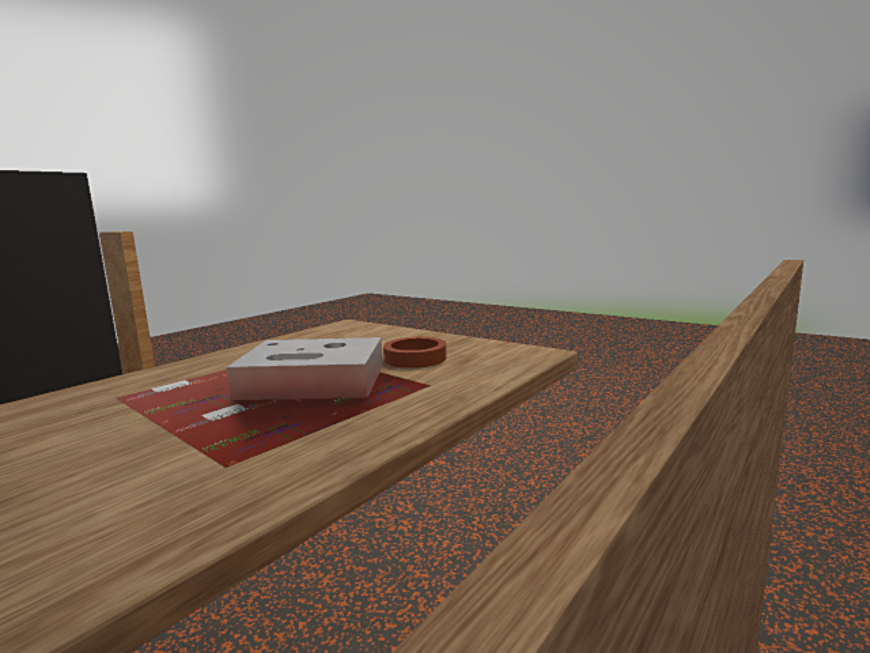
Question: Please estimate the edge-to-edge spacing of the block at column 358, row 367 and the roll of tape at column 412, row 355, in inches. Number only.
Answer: 0.4

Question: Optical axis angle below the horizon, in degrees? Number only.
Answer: 13

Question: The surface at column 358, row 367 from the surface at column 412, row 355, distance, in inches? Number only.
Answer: 5.4

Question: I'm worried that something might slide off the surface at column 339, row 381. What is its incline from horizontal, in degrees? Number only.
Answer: 90

